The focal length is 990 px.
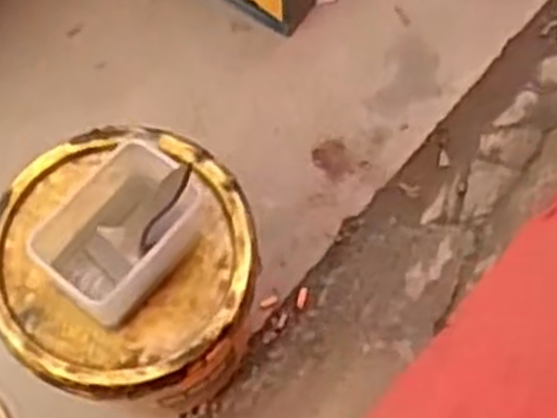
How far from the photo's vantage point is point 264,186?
1.451 m

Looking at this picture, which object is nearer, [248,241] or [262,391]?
[248,241]

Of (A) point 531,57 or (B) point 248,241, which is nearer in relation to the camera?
(B) point 248,241

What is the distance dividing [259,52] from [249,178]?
0.663 feet

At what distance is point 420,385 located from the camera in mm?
1308

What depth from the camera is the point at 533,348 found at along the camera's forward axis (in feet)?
4.337

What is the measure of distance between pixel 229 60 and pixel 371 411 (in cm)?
57.2

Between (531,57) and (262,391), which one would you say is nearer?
(262,391)

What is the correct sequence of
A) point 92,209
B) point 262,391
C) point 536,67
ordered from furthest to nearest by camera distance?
1. point 536,67
2. point 262,391
3. point 92,209

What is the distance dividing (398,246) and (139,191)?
456 mm

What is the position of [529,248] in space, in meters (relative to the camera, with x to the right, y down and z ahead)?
(0.344, 0.054, 1.369)

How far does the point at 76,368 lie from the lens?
100.8cm

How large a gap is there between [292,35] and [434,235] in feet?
1.241

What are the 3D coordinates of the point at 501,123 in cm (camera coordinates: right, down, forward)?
(32.9, -12.6, 146.6)

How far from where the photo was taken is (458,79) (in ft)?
4.907

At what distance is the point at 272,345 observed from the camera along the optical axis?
4.450 feet

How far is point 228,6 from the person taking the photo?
153.6cm

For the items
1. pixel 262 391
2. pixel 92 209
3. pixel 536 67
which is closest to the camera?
pixel 92 209

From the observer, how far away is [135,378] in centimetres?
100.3

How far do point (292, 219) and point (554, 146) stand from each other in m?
0.392

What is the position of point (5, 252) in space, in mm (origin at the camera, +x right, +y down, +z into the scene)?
(-296, 47, 1064)

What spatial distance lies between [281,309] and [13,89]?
1.778 feet

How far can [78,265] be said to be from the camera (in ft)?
3.333
